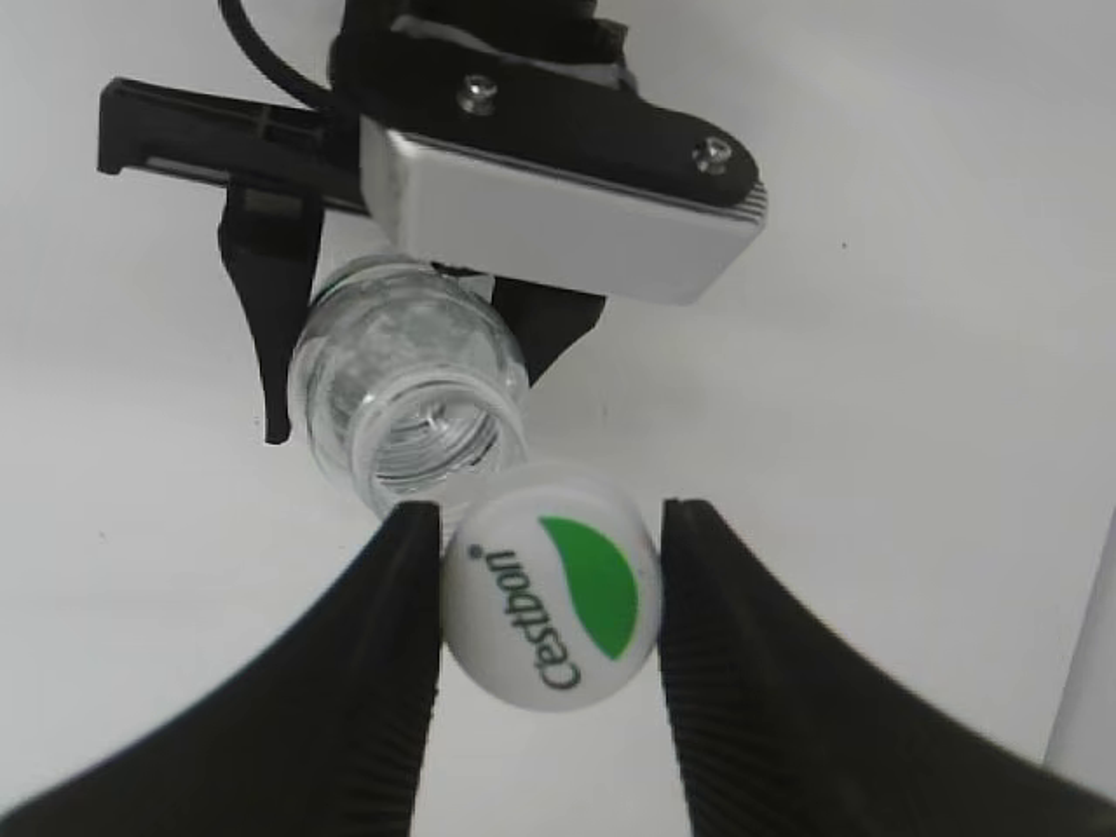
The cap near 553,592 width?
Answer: The cap near 553,592: about 2.8 centimeters.
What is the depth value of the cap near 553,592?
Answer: Looks like 10.4 centimeters.
